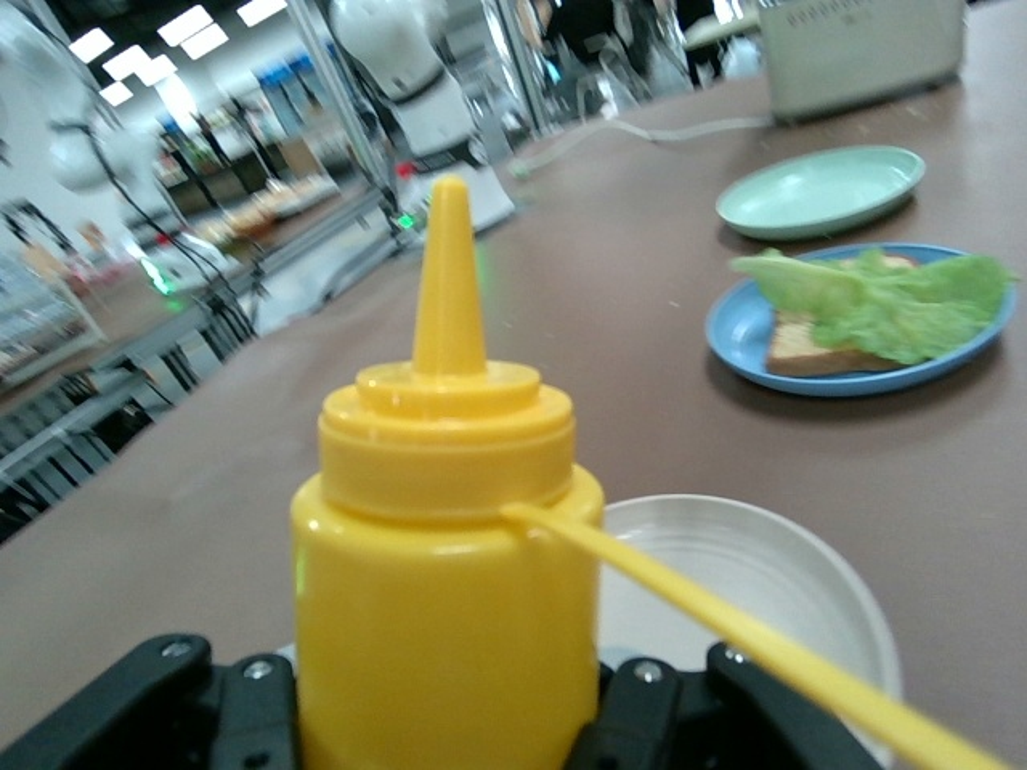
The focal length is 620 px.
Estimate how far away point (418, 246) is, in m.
1.098
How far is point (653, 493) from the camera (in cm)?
40.2
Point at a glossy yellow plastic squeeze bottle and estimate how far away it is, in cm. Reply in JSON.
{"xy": [446, 616], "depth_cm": 8.4}
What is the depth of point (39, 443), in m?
1.276
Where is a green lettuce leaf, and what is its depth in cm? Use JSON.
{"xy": [901, 313], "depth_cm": 40.5}
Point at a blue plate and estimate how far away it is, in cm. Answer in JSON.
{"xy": [740, 321], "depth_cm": 51.0}
